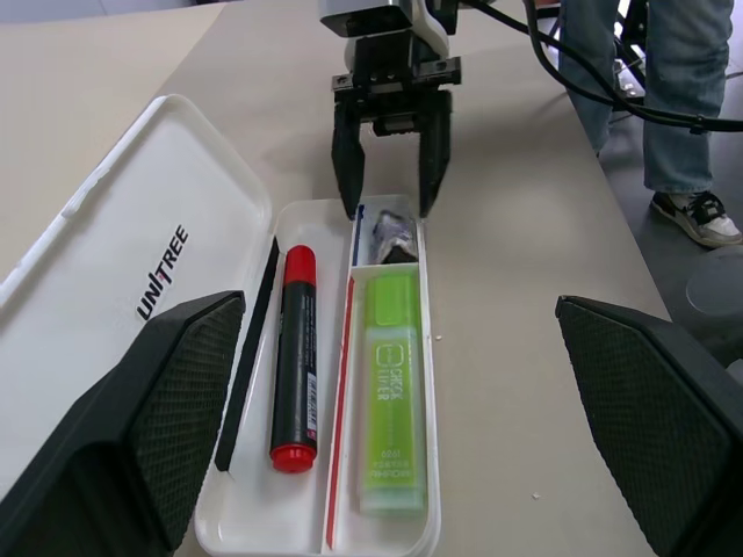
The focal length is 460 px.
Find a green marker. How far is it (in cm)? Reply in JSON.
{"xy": [392, 464], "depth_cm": 18.9}
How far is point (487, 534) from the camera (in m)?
0.18
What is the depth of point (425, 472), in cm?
18.6
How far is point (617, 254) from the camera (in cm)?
26.9
